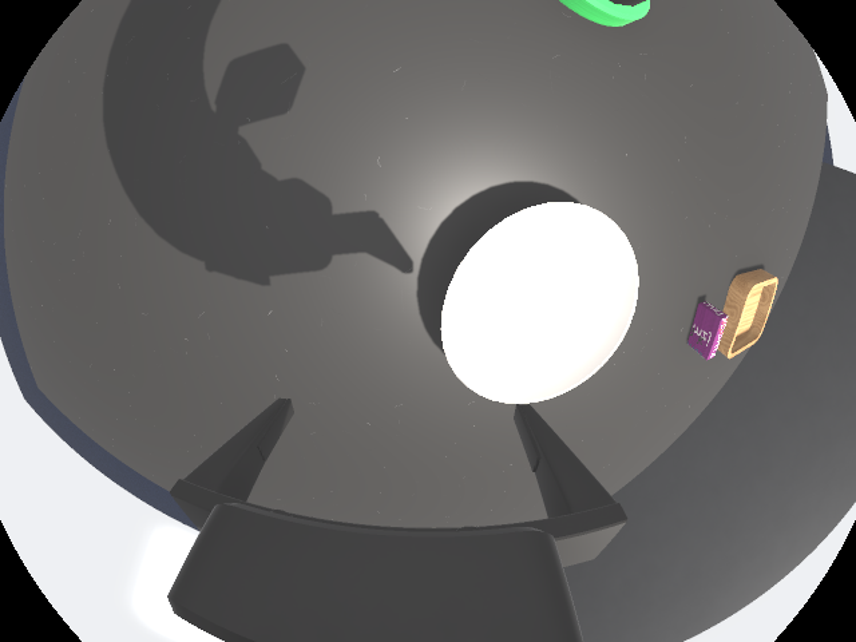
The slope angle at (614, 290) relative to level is 47°.
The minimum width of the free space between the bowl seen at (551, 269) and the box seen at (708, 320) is 14 centimeters.
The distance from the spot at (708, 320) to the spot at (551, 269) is 20 centimeters.
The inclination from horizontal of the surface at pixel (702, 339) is 90°.
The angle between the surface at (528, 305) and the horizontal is 0°.
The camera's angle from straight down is 29°.
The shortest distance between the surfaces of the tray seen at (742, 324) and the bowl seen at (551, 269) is 21 centimeters.
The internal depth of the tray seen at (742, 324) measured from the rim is 2 centimeters.
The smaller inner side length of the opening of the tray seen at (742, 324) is 9 centimeters.
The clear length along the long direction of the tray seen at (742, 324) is 11 centimeters.
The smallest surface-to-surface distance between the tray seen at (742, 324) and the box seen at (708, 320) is 5 centimeters.
